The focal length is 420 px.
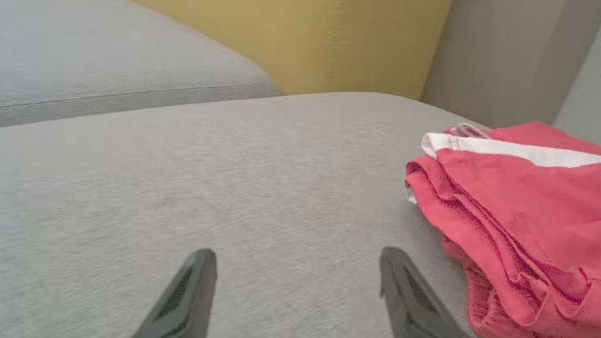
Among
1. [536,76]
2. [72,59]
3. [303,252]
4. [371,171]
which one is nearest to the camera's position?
[303,252]

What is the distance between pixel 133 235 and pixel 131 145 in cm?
11.1

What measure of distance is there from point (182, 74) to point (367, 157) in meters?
0.36

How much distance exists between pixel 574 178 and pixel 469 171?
0.07m

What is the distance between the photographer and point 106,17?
0.74 metres

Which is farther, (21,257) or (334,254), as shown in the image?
(334,254)

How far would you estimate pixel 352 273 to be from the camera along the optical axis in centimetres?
20.4

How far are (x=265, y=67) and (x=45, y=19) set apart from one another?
352 mm

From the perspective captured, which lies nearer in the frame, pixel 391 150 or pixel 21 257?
pixel 21 257

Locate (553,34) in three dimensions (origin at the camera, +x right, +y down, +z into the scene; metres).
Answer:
(0.429, -0.227, 0.736)

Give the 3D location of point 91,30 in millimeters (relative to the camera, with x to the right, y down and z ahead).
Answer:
(-311, -204, 641)

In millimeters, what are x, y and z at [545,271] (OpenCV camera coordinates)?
(110, 46, 182)

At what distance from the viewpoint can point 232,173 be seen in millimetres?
273

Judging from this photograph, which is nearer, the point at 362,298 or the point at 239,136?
the point at 362,298

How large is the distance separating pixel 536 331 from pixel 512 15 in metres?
0.74

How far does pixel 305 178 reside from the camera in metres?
0.29

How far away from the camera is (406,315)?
83 mm

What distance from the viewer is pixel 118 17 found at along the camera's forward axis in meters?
0.76

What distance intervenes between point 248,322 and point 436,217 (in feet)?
0.39

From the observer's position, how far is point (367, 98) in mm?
560

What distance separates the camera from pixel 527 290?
180mm

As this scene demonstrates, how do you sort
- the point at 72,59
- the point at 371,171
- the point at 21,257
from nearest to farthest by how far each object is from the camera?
the point at 21,257
the point at 371,171
the point at 72,59

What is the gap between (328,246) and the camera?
0.22 metres
